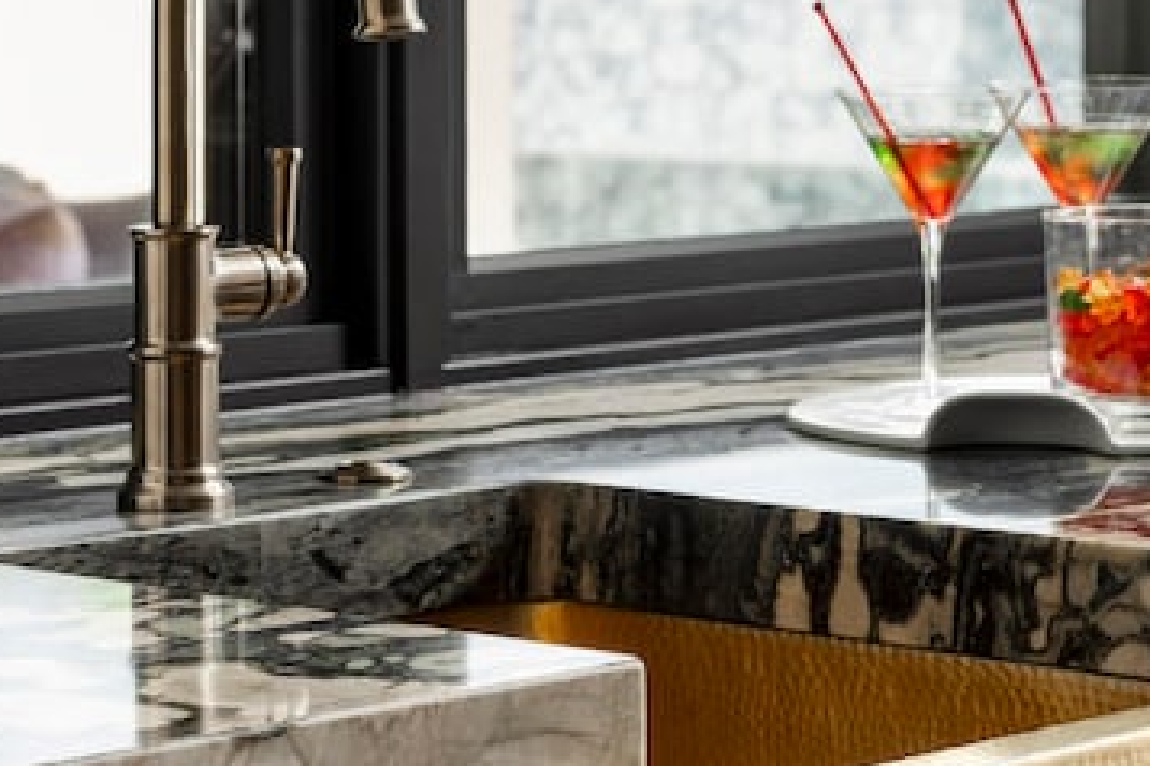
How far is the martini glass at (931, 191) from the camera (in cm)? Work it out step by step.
Opposite edges: (848, 86), (933, 385)
Physical size ≈ 17.0 cm
Apparent size = √((933 − 848)² + (385 − 86)²) = 311 px
Focal length ≈ 3720 px
Distance from the camera = focal length × physical size ÷ apparent size = 3720 × 17.0 ÷ 311 = 203.3 cm
